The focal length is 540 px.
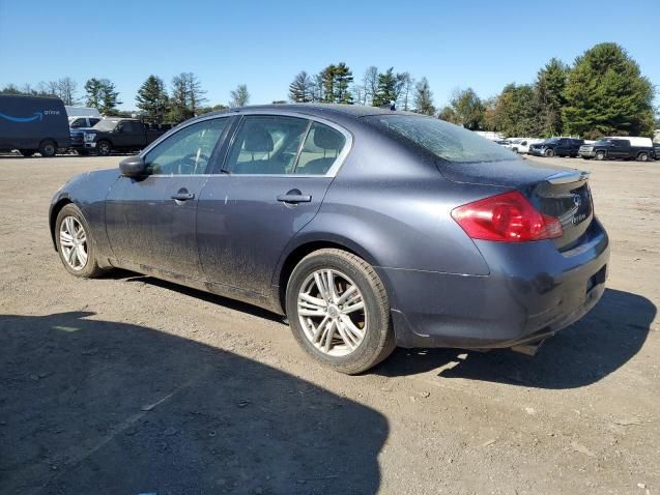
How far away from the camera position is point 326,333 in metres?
3.44

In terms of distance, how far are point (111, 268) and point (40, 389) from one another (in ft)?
7.37

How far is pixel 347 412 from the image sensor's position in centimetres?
293

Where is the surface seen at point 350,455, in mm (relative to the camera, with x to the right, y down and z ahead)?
(98, 980, 2549)

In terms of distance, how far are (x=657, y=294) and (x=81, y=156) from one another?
99.5 ft

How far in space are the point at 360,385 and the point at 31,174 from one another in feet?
55.3

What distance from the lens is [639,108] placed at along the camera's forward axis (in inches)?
2769

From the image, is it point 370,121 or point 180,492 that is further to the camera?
point 370,121

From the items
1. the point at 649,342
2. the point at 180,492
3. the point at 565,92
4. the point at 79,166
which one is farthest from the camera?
the point at 565,92

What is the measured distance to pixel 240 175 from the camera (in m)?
3.86

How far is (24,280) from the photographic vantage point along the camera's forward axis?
5.21 m

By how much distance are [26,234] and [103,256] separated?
3155mm

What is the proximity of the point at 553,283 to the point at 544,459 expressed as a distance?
0.88 meters

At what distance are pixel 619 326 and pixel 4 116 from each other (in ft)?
95.6

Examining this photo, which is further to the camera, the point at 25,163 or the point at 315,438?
the point at 25,163

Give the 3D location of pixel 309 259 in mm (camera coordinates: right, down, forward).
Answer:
(-130, 75, 3385)

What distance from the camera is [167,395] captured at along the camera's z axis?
306 centimetres

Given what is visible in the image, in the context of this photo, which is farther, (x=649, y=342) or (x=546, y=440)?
(x=649, y=342)

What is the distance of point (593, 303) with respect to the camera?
334 centimetres

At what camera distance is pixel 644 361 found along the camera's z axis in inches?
142

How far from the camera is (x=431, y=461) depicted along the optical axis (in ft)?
8.28

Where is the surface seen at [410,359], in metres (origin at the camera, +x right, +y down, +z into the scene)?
(0.55, 0.76, 3.65)

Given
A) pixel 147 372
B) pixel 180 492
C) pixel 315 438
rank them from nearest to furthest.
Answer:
pixel 180 492 < pixel 315 438 < pixel 147 372
